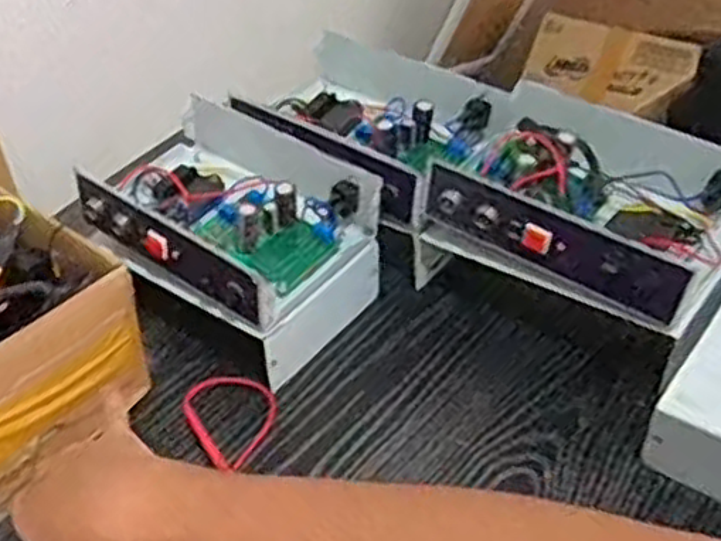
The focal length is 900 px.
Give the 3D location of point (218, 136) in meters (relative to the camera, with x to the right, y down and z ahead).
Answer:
(-0.129, -0.121, 0.800)

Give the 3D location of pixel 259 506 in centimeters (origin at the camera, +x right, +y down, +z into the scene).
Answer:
(-4.8, 11.1, 42.0)

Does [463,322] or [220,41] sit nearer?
[463,322]

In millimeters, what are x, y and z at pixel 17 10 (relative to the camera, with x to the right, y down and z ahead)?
(-569, -434, 1427)

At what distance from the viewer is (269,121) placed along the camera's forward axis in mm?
763

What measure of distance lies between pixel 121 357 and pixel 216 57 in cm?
105.6

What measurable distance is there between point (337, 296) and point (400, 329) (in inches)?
2.25

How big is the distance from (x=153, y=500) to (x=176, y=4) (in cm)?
126.2

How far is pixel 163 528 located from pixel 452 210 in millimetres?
378

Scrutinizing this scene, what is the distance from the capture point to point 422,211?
0.739 m

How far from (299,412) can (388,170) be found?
0.677 feet

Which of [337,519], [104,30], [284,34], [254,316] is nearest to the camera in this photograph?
[337,519]

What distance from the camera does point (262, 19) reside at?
5.455 feet

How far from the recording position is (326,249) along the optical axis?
28.44 inches

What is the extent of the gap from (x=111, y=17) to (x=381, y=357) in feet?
3.279

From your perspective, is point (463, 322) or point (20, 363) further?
point (463, 322)

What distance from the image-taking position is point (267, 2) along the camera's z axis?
5.491ft

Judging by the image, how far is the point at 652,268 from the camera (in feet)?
2.122

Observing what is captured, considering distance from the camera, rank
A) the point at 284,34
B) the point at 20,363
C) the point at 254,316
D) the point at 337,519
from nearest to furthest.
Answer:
1. the point at 337,519
2. the point at 20,363
3. the point at 254,316
4. the point at 284,34

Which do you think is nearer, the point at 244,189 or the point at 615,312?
the point at 615,312

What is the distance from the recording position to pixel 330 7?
177.6cm

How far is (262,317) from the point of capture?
2.134ft

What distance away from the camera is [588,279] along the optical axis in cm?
67.5
